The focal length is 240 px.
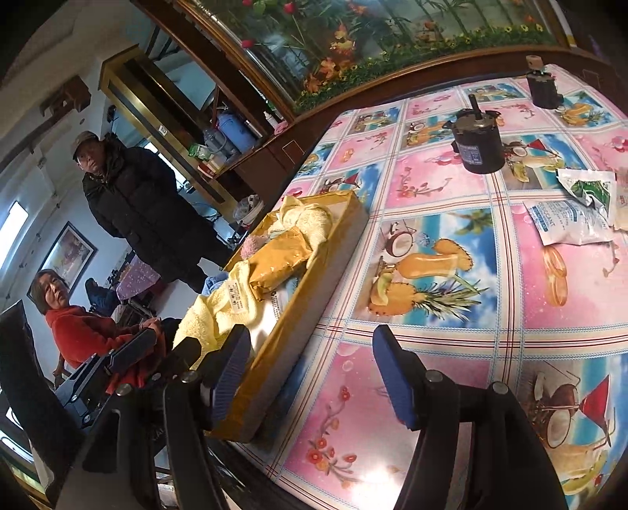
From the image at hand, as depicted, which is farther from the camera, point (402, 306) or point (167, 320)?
point (167, 320)

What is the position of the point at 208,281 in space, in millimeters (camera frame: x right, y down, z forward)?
(-144, 22, 320)

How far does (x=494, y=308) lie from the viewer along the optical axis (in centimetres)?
13.5

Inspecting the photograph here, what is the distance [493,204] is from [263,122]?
1.63m

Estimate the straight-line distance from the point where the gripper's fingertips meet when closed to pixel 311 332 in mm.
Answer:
97

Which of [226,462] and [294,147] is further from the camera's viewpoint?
[294,147]

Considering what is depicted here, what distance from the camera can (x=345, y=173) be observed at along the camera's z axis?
0.40 metres

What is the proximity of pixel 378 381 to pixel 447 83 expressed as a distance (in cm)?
69.4

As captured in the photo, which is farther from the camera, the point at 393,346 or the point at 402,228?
the point at 402,228

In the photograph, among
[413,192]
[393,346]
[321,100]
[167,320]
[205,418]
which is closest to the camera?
[205,418]

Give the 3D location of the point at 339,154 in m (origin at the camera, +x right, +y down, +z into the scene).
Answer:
(0.058, -0.229, 0.460)

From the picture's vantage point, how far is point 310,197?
30.9 centimetres

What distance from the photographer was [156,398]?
66mm

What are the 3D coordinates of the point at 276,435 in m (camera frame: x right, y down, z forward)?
(-0.030, 0.147, 0.172)

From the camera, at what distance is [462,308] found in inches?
6.00

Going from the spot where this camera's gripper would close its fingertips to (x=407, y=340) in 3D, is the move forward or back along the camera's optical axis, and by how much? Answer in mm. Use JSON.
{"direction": "forward", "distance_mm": 37}

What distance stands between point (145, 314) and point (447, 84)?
414.2 centimetres

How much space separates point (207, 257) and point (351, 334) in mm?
1335

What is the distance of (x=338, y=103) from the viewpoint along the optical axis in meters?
1.14

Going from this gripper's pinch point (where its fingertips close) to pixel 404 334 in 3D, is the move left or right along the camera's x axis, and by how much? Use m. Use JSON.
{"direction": "right", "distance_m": 0.071}

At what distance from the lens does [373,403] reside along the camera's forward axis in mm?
149

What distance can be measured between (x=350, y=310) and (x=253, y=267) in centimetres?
10.2

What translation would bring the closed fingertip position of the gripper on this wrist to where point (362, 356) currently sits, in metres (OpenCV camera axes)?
(0.040, 0.035, 0.051)

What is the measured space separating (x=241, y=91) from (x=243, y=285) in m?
1.66

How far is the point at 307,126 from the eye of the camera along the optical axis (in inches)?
52.76

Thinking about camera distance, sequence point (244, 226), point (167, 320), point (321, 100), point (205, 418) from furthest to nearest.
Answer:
point (244, 226) > point (321, 100) > point (167, 320) > point (205, 418)

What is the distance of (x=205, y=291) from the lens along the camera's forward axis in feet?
1.04
